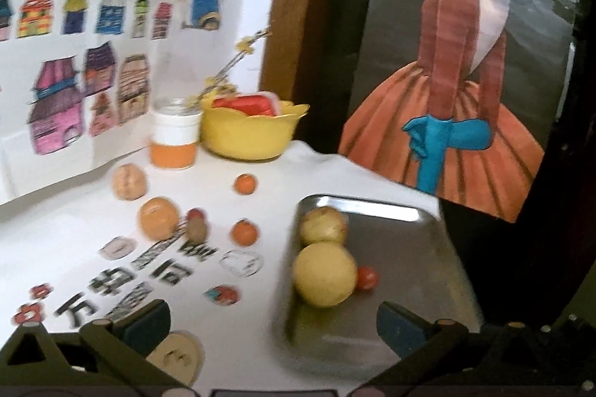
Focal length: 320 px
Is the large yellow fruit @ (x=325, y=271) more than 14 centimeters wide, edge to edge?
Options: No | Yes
No
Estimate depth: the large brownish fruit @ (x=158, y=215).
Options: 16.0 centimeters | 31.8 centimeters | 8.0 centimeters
31.8 centimeters
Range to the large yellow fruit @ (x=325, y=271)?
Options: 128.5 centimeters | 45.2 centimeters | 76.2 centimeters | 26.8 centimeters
26.8 centimeters
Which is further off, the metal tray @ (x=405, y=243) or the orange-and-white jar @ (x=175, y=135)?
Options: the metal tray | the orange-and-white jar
the orange-and-white jar
